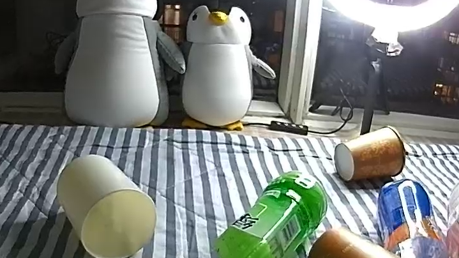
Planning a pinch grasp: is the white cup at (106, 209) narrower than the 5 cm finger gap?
No.
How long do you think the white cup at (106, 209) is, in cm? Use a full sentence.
Physically, the white cup at (106, 209) is about 11.1 cm in length.
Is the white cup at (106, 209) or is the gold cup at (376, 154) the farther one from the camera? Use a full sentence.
Of the white cup at (106, 209) and the gold cup at (376, 154), the one with the larger depth is the gold cup.
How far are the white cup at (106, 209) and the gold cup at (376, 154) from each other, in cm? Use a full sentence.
The distance separating the white cup at (106, 209) and the gold cup at (376, 154) is roughly 36.8 cm.
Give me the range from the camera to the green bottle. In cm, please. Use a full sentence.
The green bottle appears at a camera distance of 31.7 cm.
